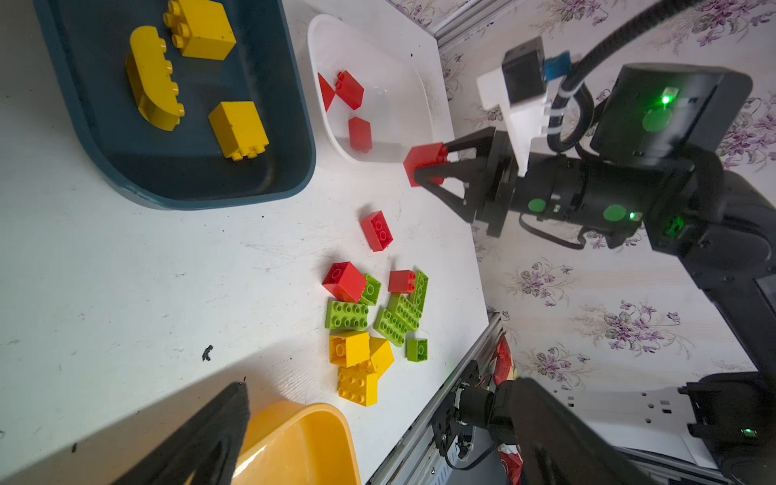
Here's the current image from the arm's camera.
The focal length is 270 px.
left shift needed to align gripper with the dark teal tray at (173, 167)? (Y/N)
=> Y
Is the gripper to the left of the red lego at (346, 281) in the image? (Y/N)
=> N
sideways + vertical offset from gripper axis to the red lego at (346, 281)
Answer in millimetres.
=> It's 45 mm left and 104 mm down in the gripper's frame.
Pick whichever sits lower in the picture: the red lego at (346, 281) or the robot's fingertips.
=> The robot's fingertips are lower in the picture.
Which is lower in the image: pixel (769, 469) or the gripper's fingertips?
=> In the image, pixel (769, 469) appears lower than the gripper's fingertips.
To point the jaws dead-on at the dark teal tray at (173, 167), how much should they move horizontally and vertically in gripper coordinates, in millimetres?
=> Go 180 mm left and 34 mm up.
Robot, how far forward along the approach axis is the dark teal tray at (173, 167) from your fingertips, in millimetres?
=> Around 172 mm forward.
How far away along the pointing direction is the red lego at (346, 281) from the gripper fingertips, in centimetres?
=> 21.0 cm ahead.
